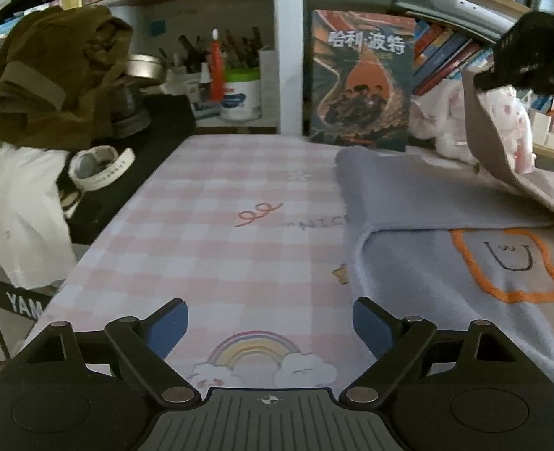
Input: Guess how far the desk at pixel (228, 206) is from the lens.
1. 759 mm
2. 162 mm
3. 351 mm
Output: 3. 351 mm
Input: What's the depth of the sweater at pixel (459, 273) in this frame?
1. 249 mm
2. 382 mm
3. 587 mm
4. 900 mm
Output: 1. 249 mm
Input: In terms of distance from the camera, does the spot at (437, 113) exceed the spot at (435, 196)?
1. Yes
2. No
Output: 1. Yes
Input: Depth-wise, how much farther is the spot at (193, 93) than the spot at (58, 177)?
1. 120 mm
2. 183 mm
3. 78 mm
4. 281 mm
Output: 4. 281 mm
Input: Is it the spot at (432, 90) or the spot at (497, 338) that's farther from the camera?
1. the spot at (432, 90)
2. the spot at (497, 338)
Output: 1. the spot at (432, 90)
